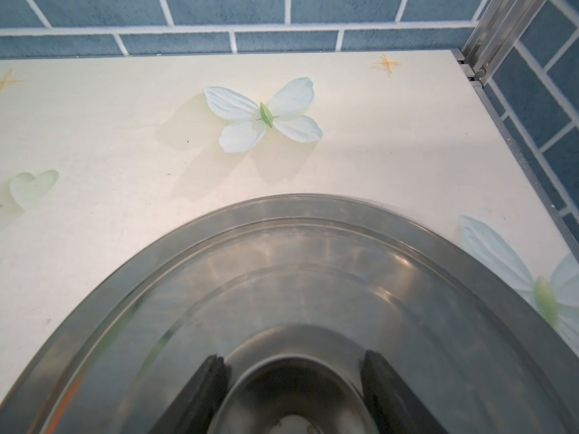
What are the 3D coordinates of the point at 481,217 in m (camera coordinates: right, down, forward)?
(0.143, 0.000, 0.183)

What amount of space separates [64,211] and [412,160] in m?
0.27

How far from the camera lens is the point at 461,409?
4.45 inches

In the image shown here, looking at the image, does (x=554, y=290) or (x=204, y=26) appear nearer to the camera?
(x=554, y=290)

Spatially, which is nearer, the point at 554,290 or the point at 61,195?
the point at 554,290

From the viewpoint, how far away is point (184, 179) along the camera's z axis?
0.19 metres

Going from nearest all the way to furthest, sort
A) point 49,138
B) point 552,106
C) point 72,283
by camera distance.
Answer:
point 72,283, point 49,138, point 552,106

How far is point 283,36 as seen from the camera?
0.874 ft

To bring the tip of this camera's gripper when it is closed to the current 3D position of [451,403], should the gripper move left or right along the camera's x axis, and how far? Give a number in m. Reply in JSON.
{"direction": "right", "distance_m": 0.077}

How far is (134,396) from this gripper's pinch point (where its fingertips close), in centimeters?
8.5

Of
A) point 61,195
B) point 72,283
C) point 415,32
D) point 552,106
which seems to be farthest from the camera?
point 415,32

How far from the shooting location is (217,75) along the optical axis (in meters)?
0.25

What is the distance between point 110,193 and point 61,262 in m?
0.05

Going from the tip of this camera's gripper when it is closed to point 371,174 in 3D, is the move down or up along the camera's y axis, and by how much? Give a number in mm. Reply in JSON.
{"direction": "up", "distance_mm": 85}

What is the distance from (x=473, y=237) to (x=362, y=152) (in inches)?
3.95

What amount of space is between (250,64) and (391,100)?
0.483 ft

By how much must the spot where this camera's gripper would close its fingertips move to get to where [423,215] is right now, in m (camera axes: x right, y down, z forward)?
(0.099, -0.054, 0.088)

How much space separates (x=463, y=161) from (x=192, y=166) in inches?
8.88

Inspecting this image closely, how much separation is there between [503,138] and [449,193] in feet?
0.32

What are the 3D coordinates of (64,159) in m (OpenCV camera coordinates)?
(-0.181, -0.043, 0.196)

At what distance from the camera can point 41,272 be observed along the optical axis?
0.15m

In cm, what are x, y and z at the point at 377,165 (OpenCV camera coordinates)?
(7.2, -3.9, 20.3)

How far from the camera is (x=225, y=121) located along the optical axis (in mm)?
223

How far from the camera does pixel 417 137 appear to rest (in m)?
0.22

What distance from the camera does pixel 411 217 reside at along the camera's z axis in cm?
18.0

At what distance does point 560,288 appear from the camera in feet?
0.52

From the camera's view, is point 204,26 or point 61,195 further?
point 204,26
